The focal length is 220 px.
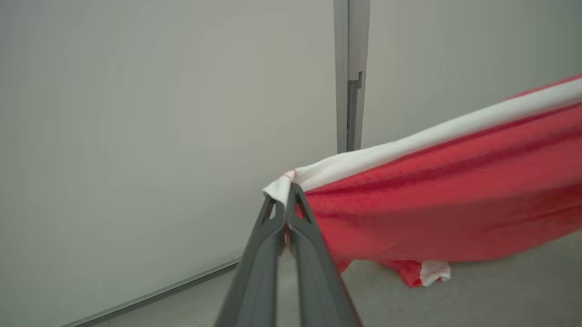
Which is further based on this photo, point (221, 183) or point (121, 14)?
point (221, 183)

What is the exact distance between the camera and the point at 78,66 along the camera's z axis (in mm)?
288

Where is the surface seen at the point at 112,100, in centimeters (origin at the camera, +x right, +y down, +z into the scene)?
(-26.0, -8.7, 32.3)

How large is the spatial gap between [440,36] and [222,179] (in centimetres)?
54.3

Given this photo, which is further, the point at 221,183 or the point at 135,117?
the point at 221,183

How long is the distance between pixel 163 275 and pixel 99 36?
0.54 meters

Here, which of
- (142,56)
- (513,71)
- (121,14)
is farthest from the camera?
(513,71)

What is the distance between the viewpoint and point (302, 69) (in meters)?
0.40

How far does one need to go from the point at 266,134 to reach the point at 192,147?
0.14m

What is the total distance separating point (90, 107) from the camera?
1.044 ft

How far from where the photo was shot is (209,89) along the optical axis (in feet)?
1.20

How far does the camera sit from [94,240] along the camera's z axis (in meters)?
0.44

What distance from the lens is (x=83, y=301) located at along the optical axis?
1.695 ft

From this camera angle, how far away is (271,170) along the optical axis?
1.625 feet

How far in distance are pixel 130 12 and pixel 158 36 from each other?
3.9 centimetres

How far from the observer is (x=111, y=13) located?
271 mm

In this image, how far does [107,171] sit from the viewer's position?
0.38m

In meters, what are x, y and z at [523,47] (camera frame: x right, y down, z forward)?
(0.603, -0.290, 0.541)

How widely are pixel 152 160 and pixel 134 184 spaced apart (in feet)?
0.20

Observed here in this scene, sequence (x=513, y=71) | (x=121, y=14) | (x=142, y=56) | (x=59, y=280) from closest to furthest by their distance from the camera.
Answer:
(x=121, y=14) → (x=142, y=56) → (x=59, y=280) → (x=513, y=71)

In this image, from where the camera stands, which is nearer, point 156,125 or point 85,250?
point 156,125

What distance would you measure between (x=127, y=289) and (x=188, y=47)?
23.30 inches

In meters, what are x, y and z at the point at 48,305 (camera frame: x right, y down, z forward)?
(-0.566, 0.344, 0.486)
